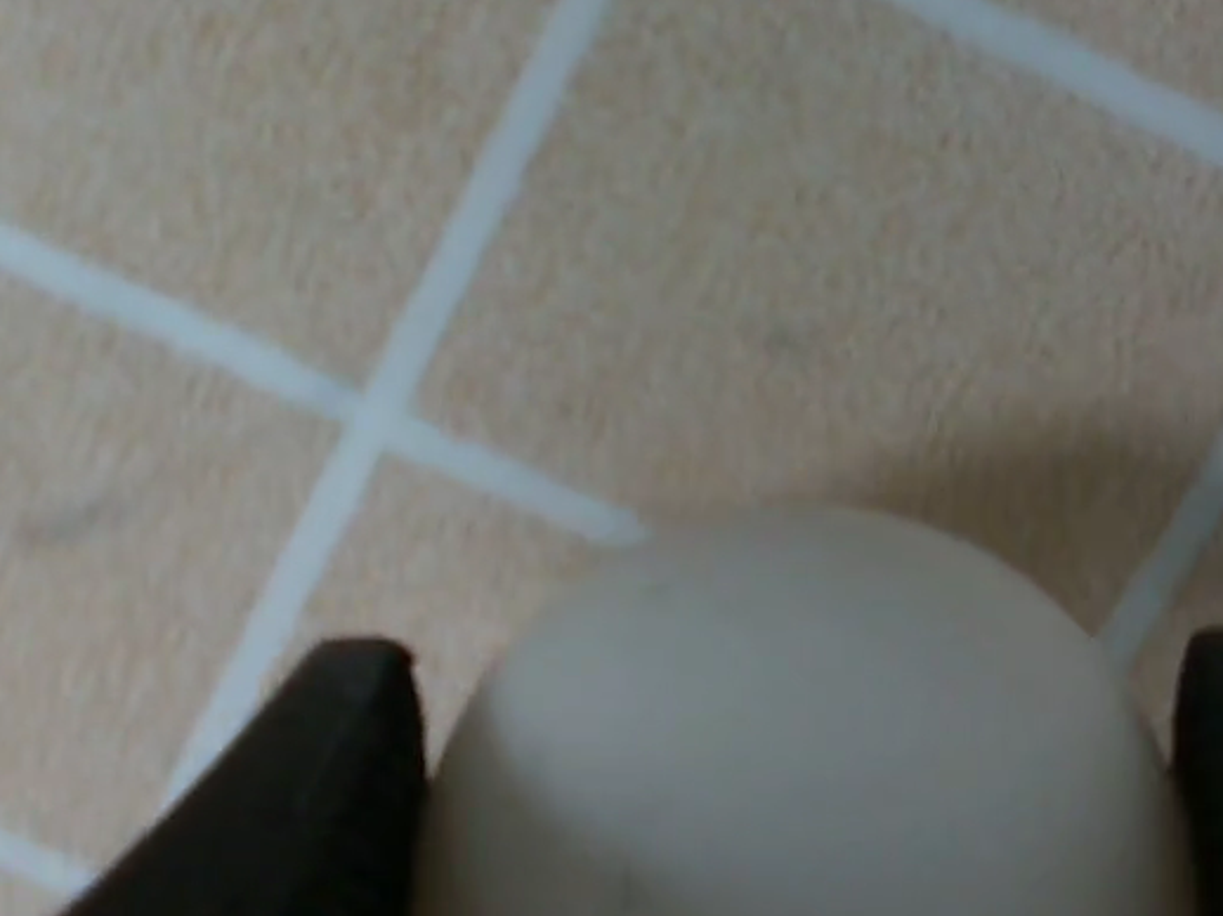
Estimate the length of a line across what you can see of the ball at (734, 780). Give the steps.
Physical span ≈ 3.6 cm
Opposite edges: (435, 780), (1167, 780)
Span in the image = 1167 - 435 = 732 px
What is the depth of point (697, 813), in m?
0.094
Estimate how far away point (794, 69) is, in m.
0.125
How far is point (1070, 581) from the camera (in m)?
0.133
